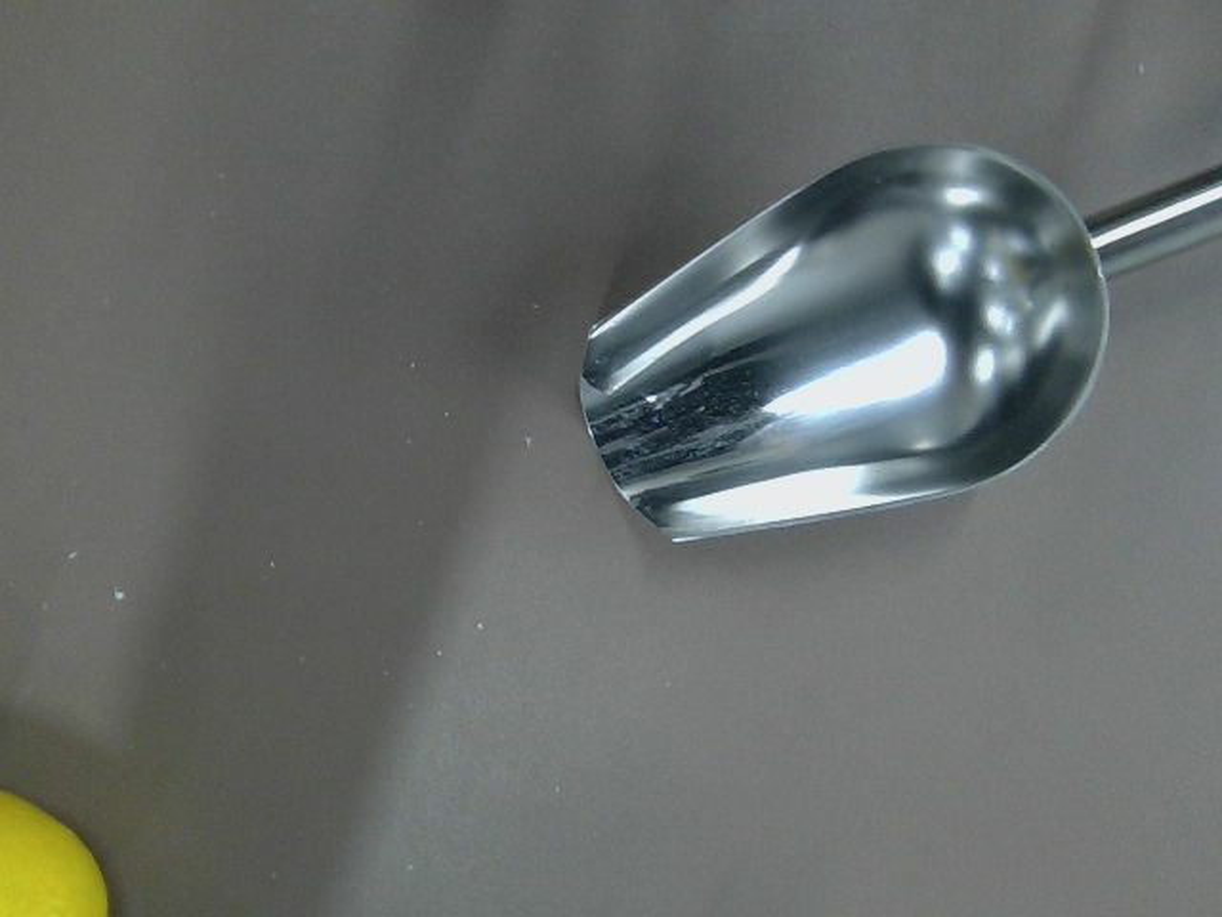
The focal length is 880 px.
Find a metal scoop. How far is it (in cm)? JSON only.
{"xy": [884, 342], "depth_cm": 25.9}
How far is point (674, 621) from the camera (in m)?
0.288
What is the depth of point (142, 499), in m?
0.285
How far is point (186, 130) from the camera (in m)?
0.274
